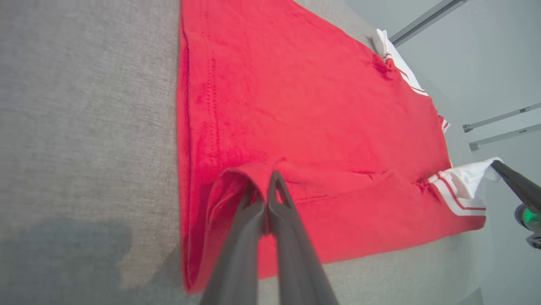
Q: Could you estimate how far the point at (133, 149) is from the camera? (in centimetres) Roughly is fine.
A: 10 cm
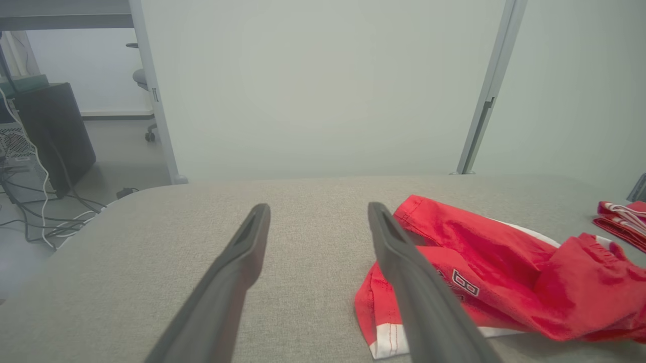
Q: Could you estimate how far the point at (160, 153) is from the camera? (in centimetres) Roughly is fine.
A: 172 cm
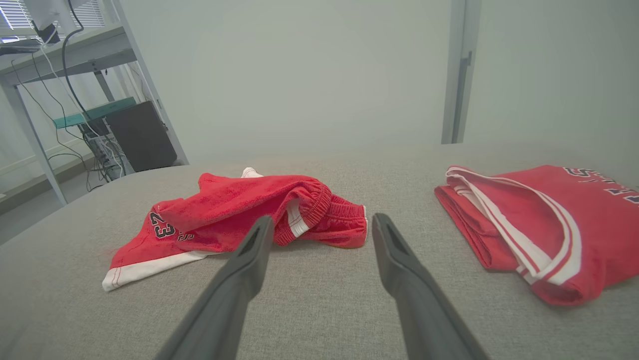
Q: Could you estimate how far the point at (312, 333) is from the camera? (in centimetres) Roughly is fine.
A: 20 cm
